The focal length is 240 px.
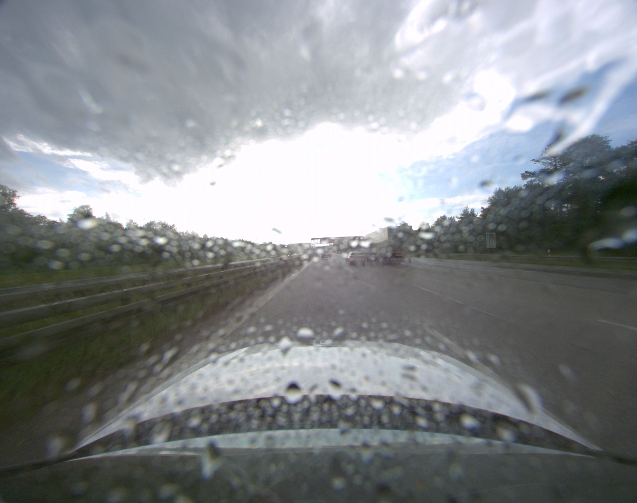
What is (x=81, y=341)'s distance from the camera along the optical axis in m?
3.24

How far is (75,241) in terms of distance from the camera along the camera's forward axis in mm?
49958

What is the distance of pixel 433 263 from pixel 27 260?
60.6m

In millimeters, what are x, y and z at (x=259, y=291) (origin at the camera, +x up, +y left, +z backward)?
(-1639, 2551, -9529)

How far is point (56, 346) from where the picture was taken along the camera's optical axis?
115 inches

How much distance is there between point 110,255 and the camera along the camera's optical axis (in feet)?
174

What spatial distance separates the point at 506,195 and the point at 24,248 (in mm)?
83607

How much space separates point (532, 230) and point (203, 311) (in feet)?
176

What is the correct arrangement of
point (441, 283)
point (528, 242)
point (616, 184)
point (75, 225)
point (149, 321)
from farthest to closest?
point (75, 225) > point (528, 242) > point (616, 184) > point (441, 283) > point (149, 321)

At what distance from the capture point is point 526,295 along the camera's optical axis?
7801mm

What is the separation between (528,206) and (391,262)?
30626 mm

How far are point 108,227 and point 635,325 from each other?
74852mm

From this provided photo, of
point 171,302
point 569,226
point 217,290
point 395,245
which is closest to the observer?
point 171,302

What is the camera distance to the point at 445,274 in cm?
1449

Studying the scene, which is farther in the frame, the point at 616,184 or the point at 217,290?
the point at 616,184

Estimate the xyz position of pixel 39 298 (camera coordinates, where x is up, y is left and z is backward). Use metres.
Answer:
(-0.87, 5.11, -4.30)

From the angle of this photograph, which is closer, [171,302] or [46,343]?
[46,343]

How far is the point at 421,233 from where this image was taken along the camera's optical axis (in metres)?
23.3

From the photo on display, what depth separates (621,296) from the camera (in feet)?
24.1

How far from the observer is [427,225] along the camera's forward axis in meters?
23.2

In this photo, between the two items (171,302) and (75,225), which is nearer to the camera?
(171,302)

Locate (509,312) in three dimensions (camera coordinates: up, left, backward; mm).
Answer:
(-1478, -4489, -5753)

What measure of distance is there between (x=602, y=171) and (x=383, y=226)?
34563 millimetres
